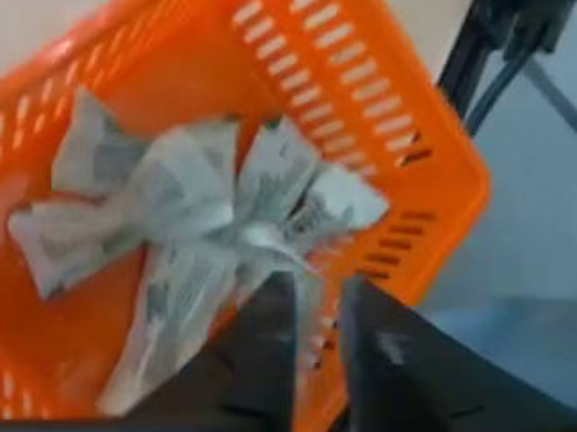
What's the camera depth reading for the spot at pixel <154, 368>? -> 0.170 m
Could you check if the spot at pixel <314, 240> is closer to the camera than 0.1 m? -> no
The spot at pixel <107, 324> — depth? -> 0.176 m
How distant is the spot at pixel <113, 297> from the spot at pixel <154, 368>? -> 0.026 m
